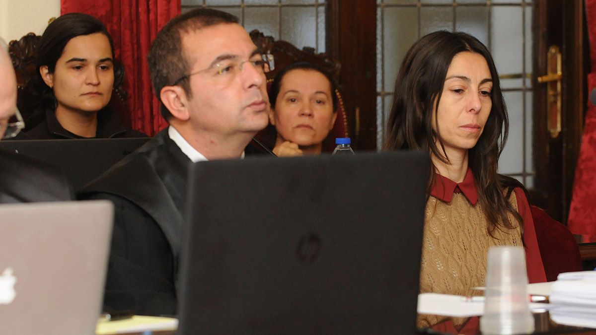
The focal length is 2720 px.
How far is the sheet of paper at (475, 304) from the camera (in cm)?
478.9
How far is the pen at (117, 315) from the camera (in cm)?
427.4
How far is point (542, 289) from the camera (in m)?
4.917
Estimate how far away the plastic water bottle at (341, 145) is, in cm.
587.2
